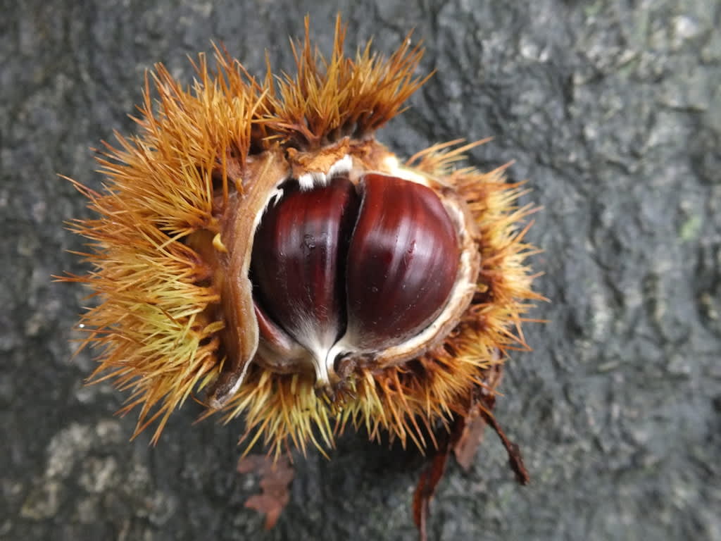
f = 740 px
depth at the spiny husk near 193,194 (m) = 0.10
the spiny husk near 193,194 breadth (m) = 0.07
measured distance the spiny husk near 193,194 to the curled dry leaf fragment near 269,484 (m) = 0.07
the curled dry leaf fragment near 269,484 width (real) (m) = 0.01
